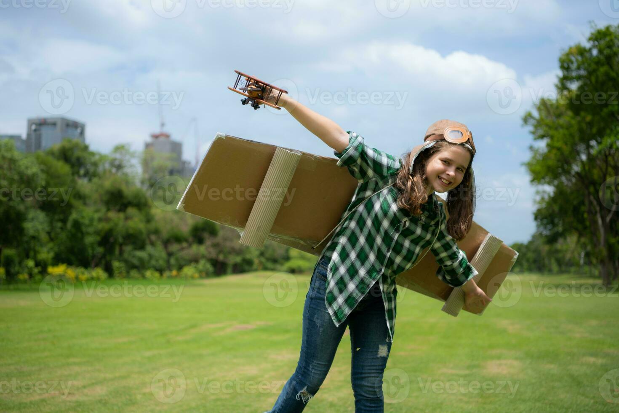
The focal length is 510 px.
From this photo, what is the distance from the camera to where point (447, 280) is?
2.96 meters

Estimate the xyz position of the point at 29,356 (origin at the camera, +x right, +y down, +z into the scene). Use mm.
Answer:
(-3554, 1901, 6426)

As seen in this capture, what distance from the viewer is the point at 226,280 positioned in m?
34.1

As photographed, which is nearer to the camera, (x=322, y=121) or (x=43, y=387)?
(x=322, y=121)

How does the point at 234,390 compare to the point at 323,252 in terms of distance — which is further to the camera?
the point at 234,390

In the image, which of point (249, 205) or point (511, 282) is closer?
point (249, 205)

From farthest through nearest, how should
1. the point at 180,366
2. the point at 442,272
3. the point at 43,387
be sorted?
the point at 180,366 > the point at 43,387 > the point at 442,272

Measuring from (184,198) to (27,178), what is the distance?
19.8 meters

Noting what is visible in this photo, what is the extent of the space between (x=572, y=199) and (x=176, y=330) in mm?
27109

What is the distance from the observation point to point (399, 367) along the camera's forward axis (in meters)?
6.04

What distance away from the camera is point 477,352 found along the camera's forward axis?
23.2 feet

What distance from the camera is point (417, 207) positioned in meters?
2.45

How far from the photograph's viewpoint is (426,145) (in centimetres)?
260

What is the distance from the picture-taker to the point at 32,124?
40188 mm

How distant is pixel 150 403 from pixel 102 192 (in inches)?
1156

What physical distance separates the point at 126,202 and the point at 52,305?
1910 cm

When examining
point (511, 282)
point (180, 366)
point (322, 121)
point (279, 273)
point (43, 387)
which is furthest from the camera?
point (279, 273)

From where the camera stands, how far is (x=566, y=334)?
8.73 metres

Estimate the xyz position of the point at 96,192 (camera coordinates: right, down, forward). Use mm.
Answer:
(-13398, -888, 31844)

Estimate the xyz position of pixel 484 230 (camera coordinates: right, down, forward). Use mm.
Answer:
(1127, 156, 3268)

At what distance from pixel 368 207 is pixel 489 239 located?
1.10 meters

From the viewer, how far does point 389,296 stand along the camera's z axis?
264 cm

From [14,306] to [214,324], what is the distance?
634 centimetres
